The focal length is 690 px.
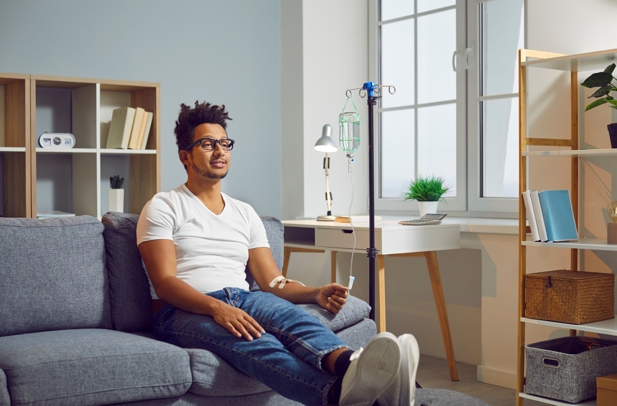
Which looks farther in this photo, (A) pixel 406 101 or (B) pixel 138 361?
(A) pixel 406 101

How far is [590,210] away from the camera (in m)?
2.85

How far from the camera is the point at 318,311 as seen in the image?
7.76 feet

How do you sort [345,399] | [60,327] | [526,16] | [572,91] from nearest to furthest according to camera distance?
[345,399]
[60,327]
[572,91]
[526,16]

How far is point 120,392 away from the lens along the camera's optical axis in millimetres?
1930

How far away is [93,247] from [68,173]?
1207 mm

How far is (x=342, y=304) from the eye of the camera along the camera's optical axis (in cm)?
234

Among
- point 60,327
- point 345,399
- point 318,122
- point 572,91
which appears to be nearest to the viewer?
point 345,399

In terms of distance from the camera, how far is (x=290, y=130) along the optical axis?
4.18 m

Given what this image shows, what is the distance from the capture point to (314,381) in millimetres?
1901

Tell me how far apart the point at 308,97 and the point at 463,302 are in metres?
1.47

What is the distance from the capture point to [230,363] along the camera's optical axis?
6.79ft

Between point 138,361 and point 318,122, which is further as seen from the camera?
point 318,122

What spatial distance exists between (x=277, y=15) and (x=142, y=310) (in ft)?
7.92

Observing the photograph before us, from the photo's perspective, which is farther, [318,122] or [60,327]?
[318,122]

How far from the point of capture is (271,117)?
4223 millimetres

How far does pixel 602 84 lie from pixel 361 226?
1178 millimetres

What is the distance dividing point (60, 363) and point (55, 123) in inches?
73.1

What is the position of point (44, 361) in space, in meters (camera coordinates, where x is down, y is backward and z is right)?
(0.43, -1.87, -0.71)

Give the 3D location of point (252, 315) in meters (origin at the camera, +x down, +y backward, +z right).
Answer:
(0.36, -2.20, -0.18)

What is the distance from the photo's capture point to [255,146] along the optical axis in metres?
4.16

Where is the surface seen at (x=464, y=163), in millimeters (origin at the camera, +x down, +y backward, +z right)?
(-217, -3787, 850)

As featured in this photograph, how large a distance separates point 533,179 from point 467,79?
3.09 ft
